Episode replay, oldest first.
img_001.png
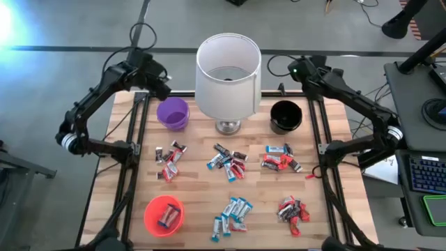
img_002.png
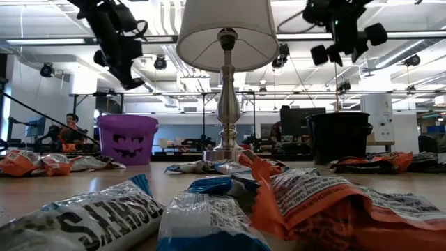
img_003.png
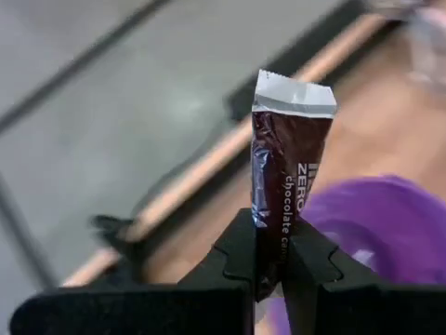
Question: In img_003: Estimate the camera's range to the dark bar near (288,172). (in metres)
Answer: The dark bar near (288,172) sits about 0.08m away.

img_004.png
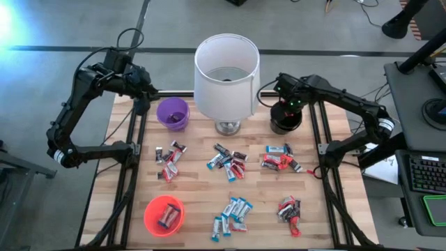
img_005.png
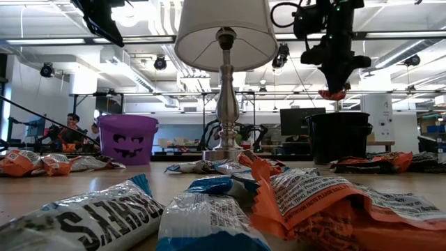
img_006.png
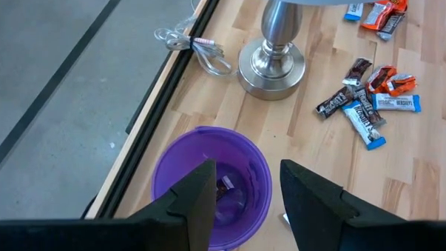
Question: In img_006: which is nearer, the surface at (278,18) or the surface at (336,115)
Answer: Looks like the surface at (278,18).

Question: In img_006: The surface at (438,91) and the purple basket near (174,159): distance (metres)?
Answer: Somewhere around 0.51m.

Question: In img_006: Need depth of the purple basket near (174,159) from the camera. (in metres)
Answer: Depth: 0.33m.

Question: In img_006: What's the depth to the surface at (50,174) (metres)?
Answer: The depth is 1.27m.

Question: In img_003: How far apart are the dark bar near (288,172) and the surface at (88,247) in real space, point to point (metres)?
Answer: approx 1.32m

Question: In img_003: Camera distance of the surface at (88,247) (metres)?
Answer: 1.23m or so.

